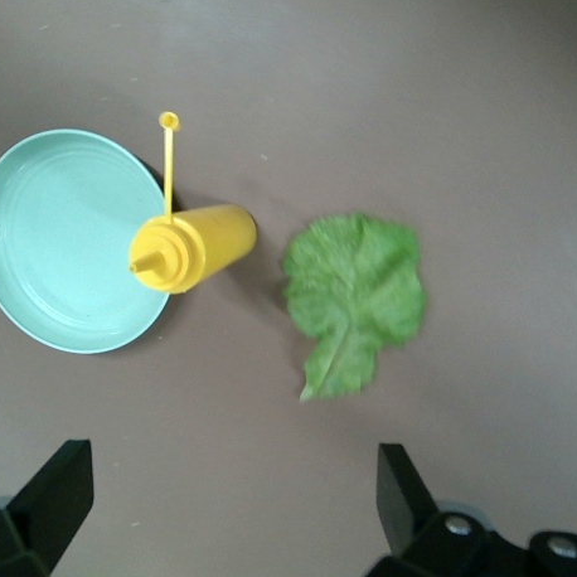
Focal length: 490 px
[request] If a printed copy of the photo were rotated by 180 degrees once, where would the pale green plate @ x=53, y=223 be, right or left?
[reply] right
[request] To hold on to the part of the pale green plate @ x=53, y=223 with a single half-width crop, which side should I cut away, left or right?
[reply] right
